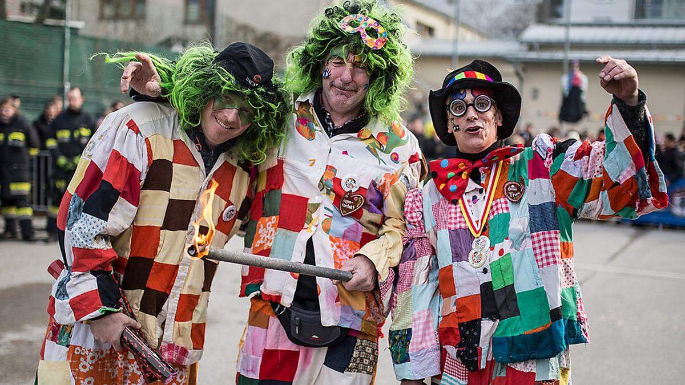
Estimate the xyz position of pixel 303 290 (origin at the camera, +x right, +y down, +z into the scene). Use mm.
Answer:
(-161, 404, 2672)

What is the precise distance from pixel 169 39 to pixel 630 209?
14.3 m

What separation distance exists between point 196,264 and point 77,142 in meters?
6.51

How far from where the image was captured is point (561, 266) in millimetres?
2277

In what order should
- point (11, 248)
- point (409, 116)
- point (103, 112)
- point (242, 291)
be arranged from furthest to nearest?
point (409, 116), point (103, 112), point (11, 248), point (242, 291)

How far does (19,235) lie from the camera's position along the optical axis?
895 centimetres

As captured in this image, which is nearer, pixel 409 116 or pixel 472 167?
pixel 472 167

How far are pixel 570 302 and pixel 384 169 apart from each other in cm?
92

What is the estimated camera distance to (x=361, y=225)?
2730 mm

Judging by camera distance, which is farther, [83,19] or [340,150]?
[83,19]

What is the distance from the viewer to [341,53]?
274cm

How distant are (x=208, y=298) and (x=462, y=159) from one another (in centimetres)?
118

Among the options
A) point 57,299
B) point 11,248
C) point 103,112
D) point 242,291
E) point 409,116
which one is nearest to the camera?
point 57,299

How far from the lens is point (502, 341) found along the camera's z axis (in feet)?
7.34

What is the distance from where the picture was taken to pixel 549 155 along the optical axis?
2.31 m

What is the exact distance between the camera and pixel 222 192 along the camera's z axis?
2631 millimetres

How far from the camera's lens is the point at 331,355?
2.69 m

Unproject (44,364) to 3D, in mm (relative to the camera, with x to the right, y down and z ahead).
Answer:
(-1093, 632, 2377)

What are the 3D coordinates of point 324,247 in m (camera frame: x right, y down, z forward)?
(-0.07, 0.23, 2.65)

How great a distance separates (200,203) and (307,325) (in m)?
0.65

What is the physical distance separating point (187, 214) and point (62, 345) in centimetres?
65

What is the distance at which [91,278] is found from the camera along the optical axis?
7.41 feet

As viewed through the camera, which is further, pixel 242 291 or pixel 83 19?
pixel 83 19
